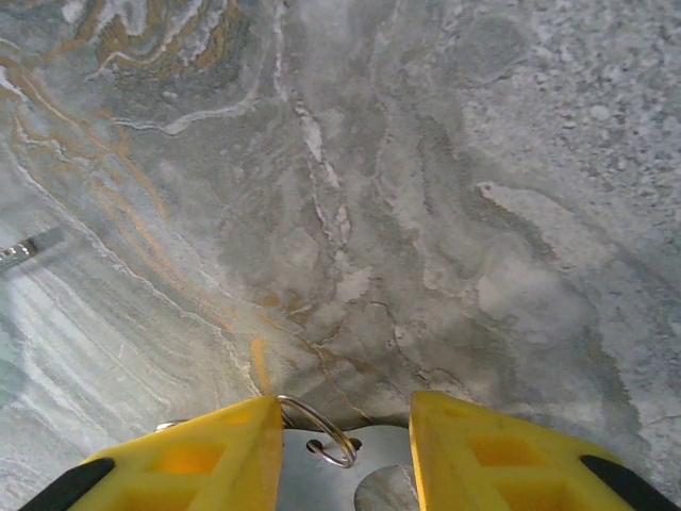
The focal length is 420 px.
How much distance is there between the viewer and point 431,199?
0.083m

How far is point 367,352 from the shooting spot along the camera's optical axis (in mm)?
96

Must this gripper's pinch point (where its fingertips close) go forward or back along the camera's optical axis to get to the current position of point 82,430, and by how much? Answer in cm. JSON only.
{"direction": "forward", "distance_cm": 2.0}

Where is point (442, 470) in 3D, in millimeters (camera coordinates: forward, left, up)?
(66, -16, -34)

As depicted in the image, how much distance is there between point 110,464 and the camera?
64mm

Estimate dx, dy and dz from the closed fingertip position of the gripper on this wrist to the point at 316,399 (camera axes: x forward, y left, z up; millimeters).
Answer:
(8, 7, 0)

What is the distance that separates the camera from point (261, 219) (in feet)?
0.289

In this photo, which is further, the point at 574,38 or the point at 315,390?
the point at 315,390

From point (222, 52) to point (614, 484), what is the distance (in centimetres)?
9.4

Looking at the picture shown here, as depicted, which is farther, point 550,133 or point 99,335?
point 99,335

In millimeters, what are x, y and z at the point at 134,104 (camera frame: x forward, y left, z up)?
(83, 42, 30)

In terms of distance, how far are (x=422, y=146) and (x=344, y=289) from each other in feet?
0.112

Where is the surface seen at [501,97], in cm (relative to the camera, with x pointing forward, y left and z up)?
(7.6, -2.9, 2.9)

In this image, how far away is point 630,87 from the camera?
7.3 centimetres

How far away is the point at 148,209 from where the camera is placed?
90mm

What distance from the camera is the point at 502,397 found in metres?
0.096

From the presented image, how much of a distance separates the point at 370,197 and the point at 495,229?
0.026 meters

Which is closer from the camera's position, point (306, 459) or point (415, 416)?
point (415, 416)

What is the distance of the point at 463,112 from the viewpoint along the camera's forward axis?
7.7 cm

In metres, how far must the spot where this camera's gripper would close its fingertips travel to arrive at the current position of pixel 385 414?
0.013

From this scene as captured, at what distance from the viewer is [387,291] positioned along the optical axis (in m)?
0.090

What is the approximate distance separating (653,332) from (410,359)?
0.169ft

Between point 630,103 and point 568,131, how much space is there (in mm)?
11

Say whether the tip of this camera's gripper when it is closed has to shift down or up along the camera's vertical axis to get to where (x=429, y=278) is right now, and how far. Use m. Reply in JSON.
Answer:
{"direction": "up", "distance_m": 0.031}

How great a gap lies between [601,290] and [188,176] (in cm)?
8.9
